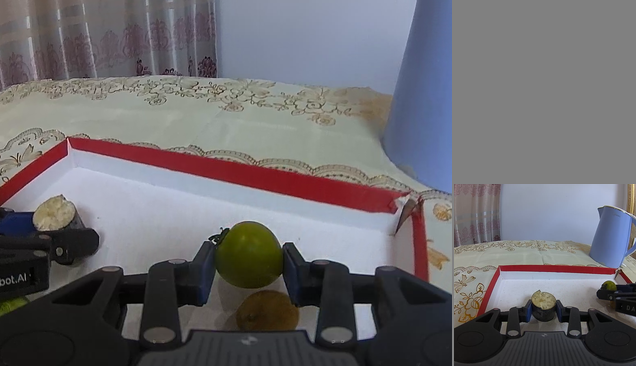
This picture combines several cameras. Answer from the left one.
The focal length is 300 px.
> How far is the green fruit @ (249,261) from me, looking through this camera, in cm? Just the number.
12.6
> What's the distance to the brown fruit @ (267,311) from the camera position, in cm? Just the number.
13.2
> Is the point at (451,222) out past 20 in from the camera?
No.
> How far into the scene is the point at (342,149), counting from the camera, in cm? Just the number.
30.0
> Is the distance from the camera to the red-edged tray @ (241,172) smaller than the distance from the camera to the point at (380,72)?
Yes.
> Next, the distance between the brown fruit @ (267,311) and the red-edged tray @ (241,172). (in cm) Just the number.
11.2
